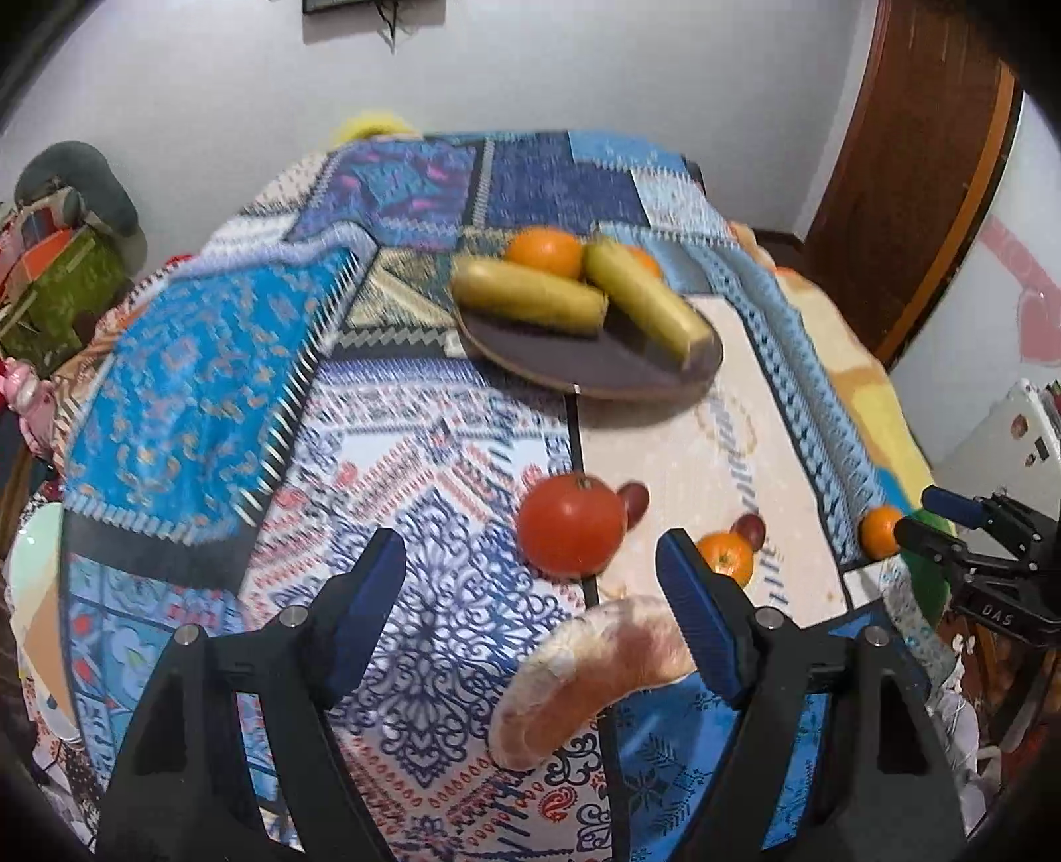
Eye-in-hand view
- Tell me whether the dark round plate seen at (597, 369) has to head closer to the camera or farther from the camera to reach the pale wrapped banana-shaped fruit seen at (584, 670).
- closer
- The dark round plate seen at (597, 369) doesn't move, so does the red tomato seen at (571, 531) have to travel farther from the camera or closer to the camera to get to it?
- farther
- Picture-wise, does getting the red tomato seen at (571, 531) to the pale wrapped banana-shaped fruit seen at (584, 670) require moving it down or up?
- down
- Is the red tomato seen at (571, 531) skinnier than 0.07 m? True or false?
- true
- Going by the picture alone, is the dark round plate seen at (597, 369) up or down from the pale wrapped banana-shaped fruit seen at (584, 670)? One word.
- up
